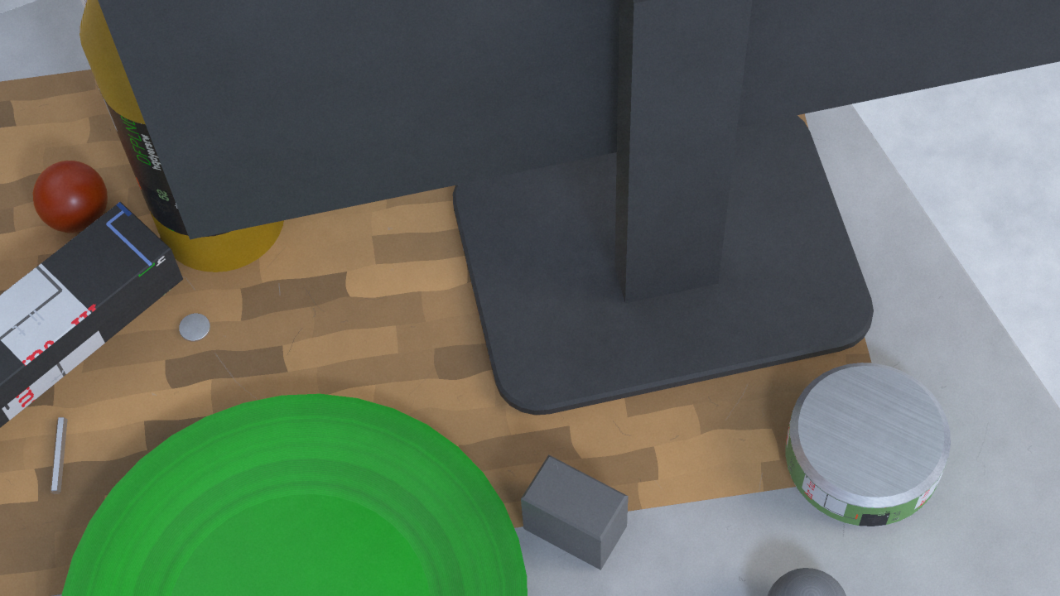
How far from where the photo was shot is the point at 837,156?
1071mm

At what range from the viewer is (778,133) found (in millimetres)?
1068

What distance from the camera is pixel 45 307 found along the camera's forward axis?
994 millimetres

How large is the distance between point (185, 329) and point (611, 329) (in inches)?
9.69

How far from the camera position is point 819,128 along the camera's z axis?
42.56 inches

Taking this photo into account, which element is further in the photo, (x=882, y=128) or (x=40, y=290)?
(x=882, y=128)

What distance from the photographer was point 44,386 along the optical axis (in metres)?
1.004

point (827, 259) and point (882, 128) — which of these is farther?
point (882, 128)

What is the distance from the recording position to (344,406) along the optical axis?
974mm

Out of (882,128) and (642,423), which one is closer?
(642,423)

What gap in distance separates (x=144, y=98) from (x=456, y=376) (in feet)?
0.911

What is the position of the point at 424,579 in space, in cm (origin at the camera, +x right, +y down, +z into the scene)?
(-5.6, 14.9, 94.2)

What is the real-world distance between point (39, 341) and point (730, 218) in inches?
15.75

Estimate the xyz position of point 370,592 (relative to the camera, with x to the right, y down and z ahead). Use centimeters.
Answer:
(-8.4, 15.6, 94.0)

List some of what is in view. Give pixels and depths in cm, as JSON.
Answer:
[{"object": "ball", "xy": [69, 196], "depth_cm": 102.8}, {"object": "monitor", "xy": [556, 96], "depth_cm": 87.1}]

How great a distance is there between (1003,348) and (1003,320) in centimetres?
84.9

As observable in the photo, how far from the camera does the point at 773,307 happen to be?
1009 millimetres

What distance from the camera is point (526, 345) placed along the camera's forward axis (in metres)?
1.002
